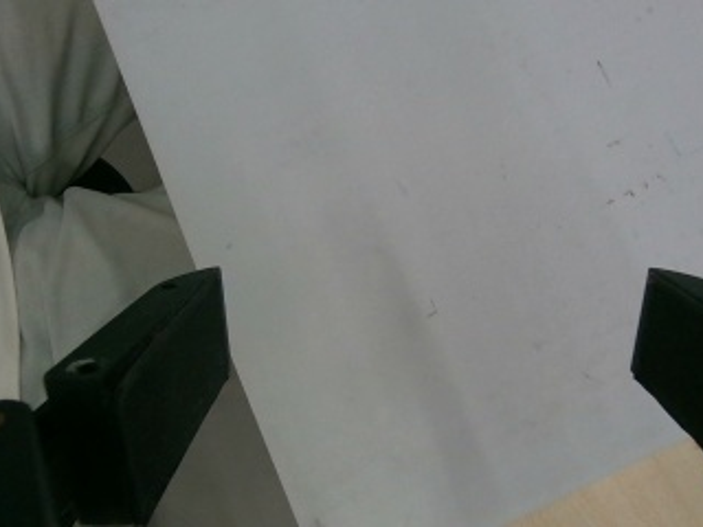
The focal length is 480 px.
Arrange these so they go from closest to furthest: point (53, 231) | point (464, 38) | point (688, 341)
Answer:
point (688, 341), point (464, 38), point (53, 231)

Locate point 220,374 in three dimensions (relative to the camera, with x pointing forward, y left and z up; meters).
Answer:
(0.096, 0.025, -0.022)

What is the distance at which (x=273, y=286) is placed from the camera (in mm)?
244

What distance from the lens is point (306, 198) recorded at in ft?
0.816

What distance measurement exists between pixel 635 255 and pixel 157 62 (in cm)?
27.3

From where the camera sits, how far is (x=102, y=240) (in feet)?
1.277

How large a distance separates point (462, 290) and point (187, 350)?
0.567ft

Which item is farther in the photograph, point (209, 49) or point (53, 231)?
point (53, 231)

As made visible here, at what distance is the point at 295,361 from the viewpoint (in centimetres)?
23.7

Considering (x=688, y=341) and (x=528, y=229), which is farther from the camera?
(x=528, y=229)

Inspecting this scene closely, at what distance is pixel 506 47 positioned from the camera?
9.82 inches

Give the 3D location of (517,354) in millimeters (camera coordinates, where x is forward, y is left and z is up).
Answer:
(226, -81, -44)

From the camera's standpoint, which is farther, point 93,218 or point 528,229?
point 93,218

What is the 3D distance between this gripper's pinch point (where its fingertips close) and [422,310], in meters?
0.125

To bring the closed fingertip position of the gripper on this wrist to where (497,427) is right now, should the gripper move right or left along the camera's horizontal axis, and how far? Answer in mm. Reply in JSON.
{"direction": "right", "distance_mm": 53}

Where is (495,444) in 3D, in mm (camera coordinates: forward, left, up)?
(221, -68, -86)

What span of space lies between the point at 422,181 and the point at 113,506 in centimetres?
20.4

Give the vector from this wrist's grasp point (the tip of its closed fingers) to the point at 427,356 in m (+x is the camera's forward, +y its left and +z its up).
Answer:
(0.119, -0.020, -0.039)

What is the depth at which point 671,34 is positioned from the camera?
0.793 feet

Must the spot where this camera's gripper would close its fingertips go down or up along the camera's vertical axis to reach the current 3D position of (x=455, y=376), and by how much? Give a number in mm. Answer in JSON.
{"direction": "down", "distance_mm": 48}

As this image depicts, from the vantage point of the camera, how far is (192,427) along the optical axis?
0.084 metres

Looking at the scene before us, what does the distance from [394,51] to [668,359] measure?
0.719 feet

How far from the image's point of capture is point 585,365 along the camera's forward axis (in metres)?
0.222

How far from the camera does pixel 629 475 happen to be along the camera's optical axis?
22.0 centimetres

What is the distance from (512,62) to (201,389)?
23.6cm

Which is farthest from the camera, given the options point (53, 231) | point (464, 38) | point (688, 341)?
point (53, 231)

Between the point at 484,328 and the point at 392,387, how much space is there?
5.3 cm
